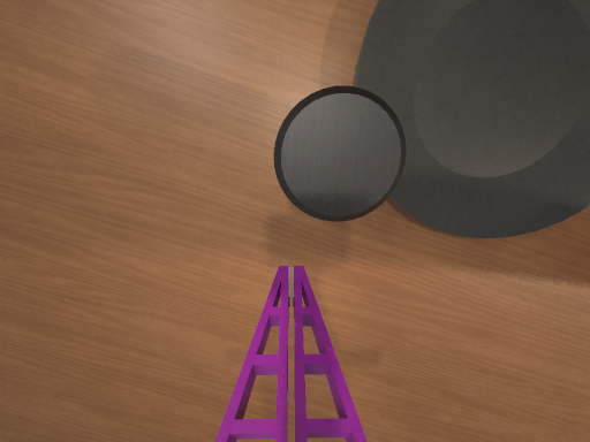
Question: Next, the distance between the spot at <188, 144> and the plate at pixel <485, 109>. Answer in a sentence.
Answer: The distance from the spot at <188, 144> to the plate at pixel <485, 109> is 274 millimetres.

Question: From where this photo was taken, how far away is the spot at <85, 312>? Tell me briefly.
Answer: The scene depth at the spot at <85, 312> is 293 millimetres.

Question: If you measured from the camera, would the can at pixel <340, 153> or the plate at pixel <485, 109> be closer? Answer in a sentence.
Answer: Checking the can at pixel <340, 153> against the plate at pixel <485, 109>, the one with less depth is the can.

